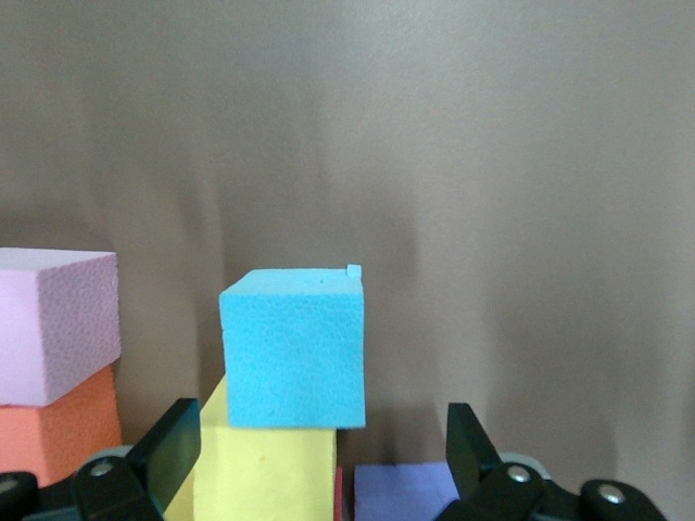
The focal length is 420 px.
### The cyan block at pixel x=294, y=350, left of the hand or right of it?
Left

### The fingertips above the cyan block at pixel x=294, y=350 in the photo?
No

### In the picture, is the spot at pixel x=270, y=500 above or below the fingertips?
Below

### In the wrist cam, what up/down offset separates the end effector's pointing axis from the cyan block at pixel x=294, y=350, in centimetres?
2.9 centimeters up

